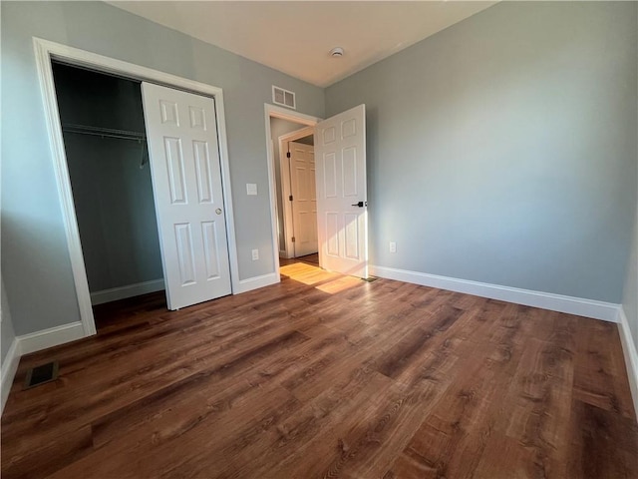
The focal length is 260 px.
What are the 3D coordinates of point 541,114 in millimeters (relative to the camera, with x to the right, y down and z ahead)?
(1721, -966, 1977)

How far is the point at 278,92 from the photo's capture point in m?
2.98

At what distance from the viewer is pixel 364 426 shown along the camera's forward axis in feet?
3.56

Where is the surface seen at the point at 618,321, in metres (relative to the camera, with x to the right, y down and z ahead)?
(2.12, 0.58, 1.81)

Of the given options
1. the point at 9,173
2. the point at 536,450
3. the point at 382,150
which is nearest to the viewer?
the point at 536,450

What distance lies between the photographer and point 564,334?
5.67 feet

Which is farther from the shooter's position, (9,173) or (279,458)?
(9,173)

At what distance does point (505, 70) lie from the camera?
83.0 inches

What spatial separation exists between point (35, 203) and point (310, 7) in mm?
2457

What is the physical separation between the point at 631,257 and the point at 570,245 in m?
0.33

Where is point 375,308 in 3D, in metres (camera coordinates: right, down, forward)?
(0.50, 0.61, 2.26)

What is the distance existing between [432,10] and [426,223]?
1.85 metres

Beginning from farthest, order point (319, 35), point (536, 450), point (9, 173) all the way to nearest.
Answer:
point (319, 35) → point (9, 173) → point (536, 450)

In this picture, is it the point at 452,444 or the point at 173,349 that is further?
the point at 173,349

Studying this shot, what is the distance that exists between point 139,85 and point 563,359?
430cm

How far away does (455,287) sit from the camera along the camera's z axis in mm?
2602

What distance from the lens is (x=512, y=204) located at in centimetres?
218

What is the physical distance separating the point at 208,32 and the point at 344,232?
2.41 meters

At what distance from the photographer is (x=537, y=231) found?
2084 mm

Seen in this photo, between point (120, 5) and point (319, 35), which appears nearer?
point (120, 5)

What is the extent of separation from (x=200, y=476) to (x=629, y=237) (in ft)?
9.17

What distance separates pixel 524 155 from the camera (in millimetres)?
2078

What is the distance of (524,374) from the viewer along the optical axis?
136 centimetres
